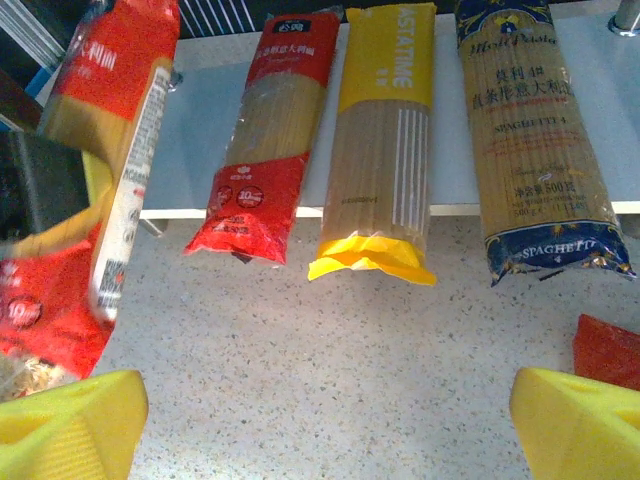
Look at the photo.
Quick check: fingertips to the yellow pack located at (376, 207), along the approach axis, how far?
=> The remaining forward travel before the fingers are even with the yellow pack located at (376, 207) is 0.183 meters.
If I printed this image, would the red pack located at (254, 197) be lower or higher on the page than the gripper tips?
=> The red pack located at (254, 197) is higher in the image.
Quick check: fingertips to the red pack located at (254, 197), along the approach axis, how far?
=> The remaining forward travel before the fingers are even with the red pack located at (254, 197) is 0.215 meters.
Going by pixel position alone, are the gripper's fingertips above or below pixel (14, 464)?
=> The gripper's fingertips appear above pixel (14, 464) in the camera image.
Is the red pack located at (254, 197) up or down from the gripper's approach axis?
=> To aim directly at the red pack located at (254, 197), the end effector must shift, in its own frame, down.
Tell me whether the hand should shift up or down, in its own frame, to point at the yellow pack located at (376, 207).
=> In the end effector's frame, pointing straight at the yellow pack located at (376, 207) requires the gripper to move down.
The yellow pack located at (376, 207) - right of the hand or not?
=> yes
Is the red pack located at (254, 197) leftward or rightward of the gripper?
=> To line up with the red pack located at (254, 197), the gripper must shift left.
